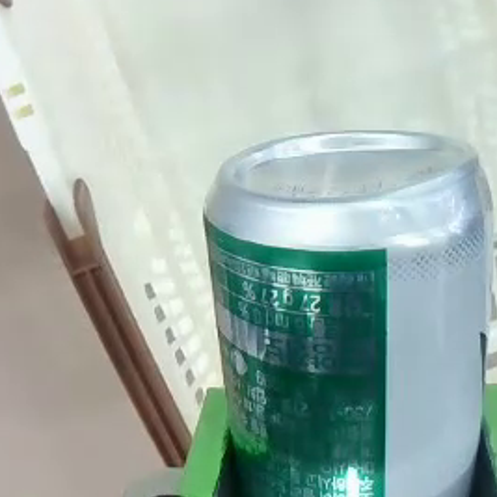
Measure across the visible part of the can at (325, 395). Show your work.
Physical span ≈ 4.4 cm
Edge pixels: (228, 395), (481, 395)
Span in the image = 481 - 228 = 253 px
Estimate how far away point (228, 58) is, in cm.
39.4
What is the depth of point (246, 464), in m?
0.12
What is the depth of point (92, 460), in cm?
46.6
